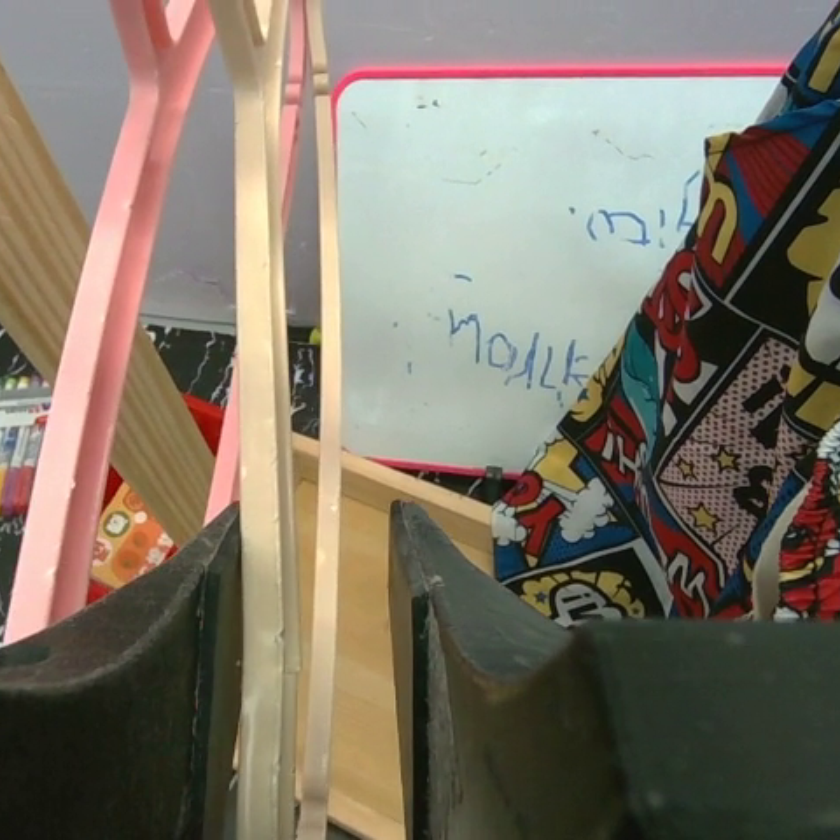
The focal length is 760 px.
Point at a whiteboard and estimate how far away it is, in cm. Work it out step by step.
Pixel: (520, 179)
Edges: (556, 77), (557, 420)
Span in pixels = √((557 − 556)² + (420 − 77)²) = 343 px
Physical span ≈ 24.1 cm
Distance from the camera = focal length × physical span ÷ span in pixels = 760 × 24.1 ÷ 343 = 53.4 cm
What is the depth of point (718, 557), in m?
0.389
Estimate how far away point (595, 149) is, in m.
0.506
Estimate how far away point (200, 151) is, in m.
0.608
